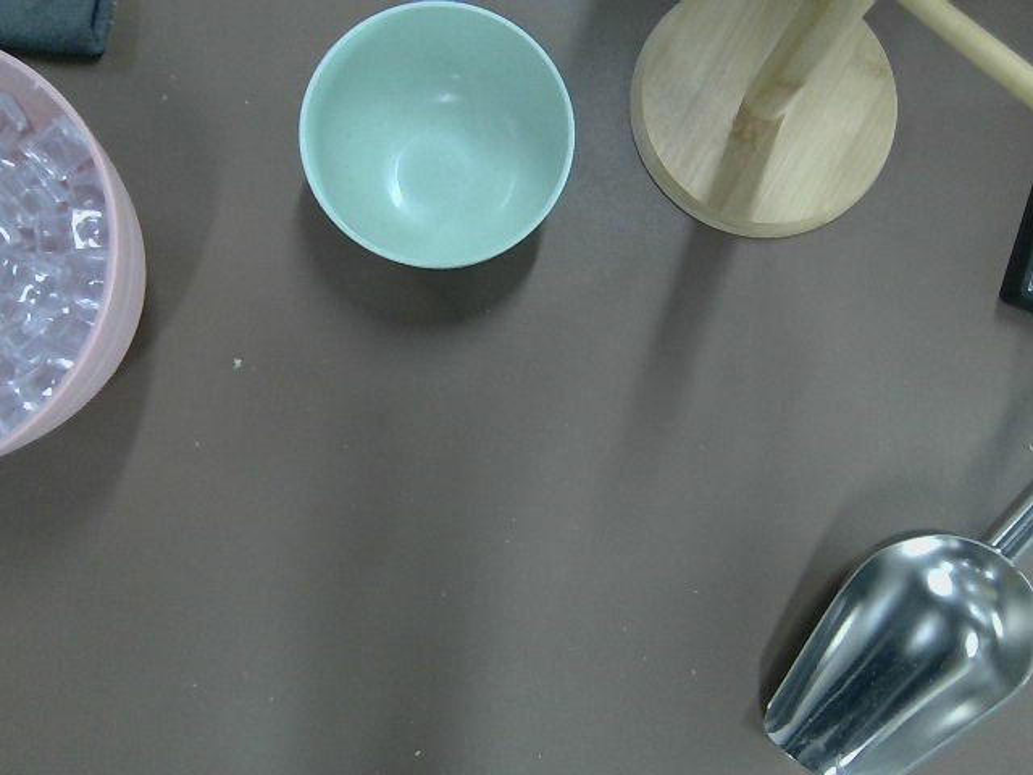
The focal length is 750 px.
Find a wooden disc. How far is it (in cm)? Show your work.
Location: (701, 57)
Opposite edges: (631, 118), (894, 118)
Apparent size = 894 - 631 = 263 px
Real size: about 14.7 cm
Distance from the camera = focal length * real size / apparent size = 750 * 14.7 / 263 = 41.9 cm
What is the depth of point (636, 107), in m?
0.418
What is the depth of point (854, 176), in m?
0.414
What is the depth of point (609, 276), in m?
0.417
